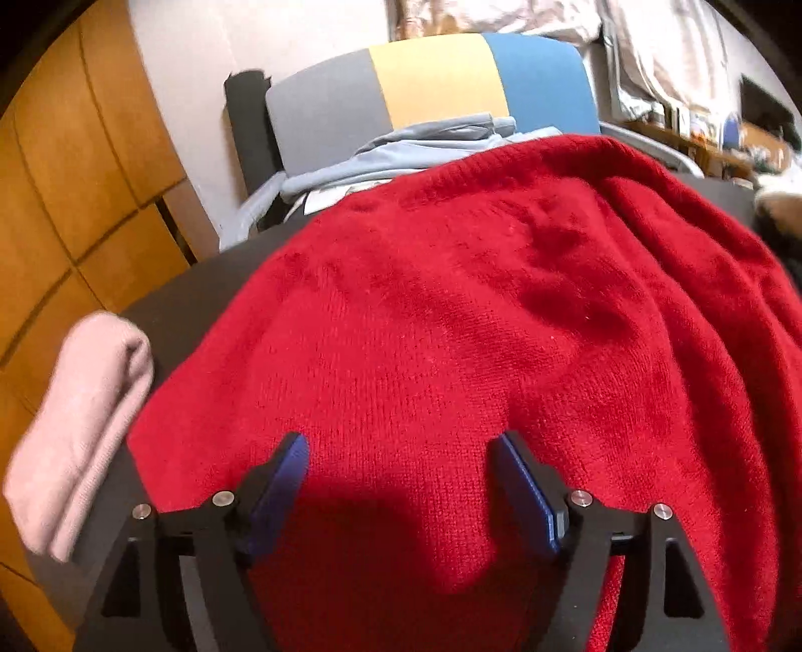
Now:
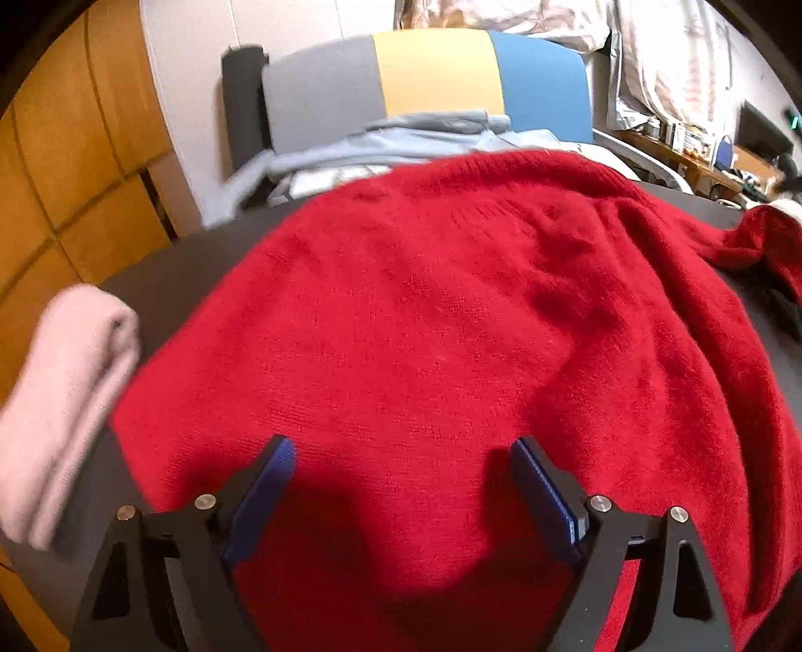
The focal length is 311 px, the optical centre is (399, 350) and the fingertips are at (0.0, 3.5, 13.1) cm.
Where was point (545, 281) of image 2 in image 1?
[538, 279]
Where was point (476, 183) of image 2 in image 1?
[470, 184]
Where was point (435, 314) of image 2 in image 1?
[428, 320]
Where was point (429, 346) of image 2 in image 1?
[422, 353]
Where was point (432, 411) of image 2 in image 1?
[426, 416]
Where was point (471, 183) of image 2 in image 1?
[465, 185]
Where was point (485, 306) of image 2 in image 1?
[479, 309]
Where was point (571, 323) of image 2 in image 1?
[568, 321]
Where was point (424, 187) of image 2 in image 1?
[420, 193]
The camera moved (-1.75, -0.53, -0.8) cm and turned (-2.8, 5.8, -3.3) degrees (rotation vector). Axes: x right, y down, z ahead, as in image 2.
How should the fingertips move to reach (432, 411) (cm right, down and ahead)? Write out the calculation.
Match in image 1: (426, 416)
Lens distortion: small
With the camera's turn undone = (426, 416) rotated by (2.8, -5.8, 3.3) degrees = (391, 401)
Shift in x = 391 - 432 = -41 px
Pixels from centre = 391 - 399 = -8 px
Depth = (focal length × move right - pixels from centre × move ahead) / shift = (311 × (-1.75) - (-8) × (-0.8)) / (-41) = (-544.25 - 6.4) / (-41) = -550.65 / (-41) = 13.4 cm
Right of the camera = (x - centre x) × depth / focal length = (432 - 399) × 13.4 / 311 = 1.4 cm
Down from the camera = (y - centre y) × depth / focal length = (411 - 350) × 13.4 / 311 = 2.6 cm
From the fingertips = (right, down, depth) - fingertips = (1.4, 2.6, 13.4) - (0.0, 3.5, 13.1) = (1.4, -0.9, 0.3) cm
Between the fingers? maybe
